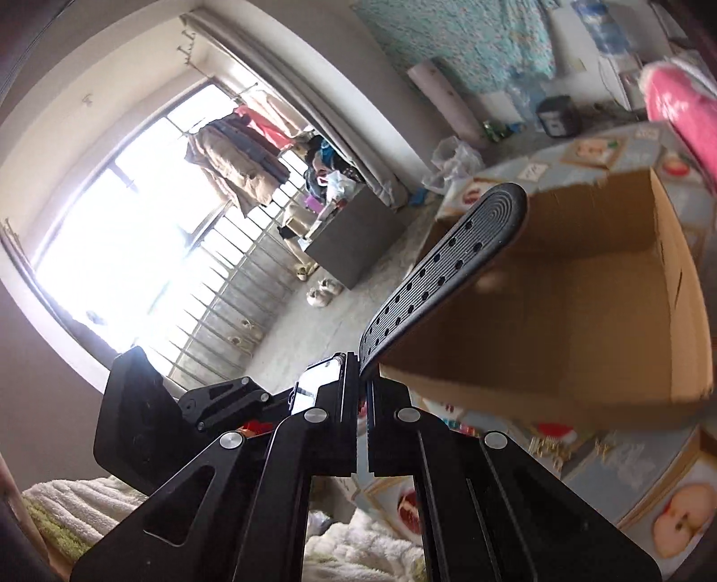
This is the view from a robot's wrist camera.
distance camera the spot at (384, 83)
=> 1485 millimetres
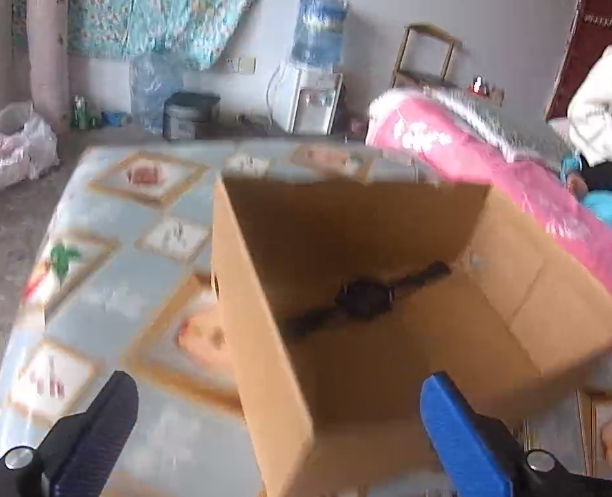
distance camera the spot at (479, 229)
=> 430 millimetres
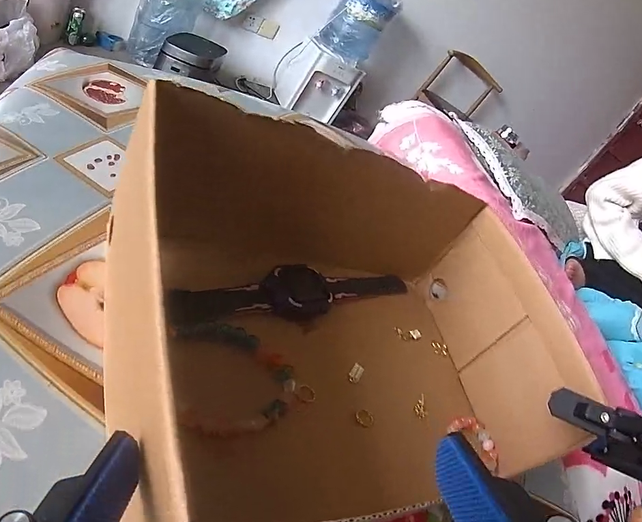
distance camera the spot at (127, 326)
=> 159 millimetres
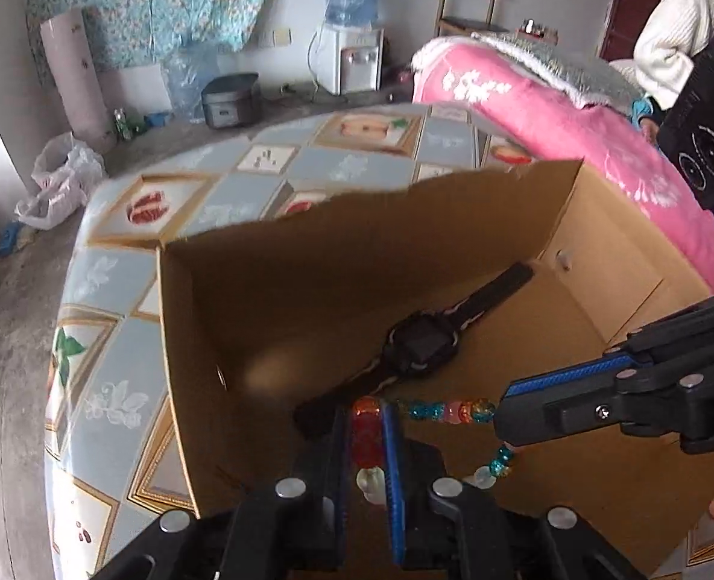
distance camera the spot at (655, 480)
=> 190 millimetres
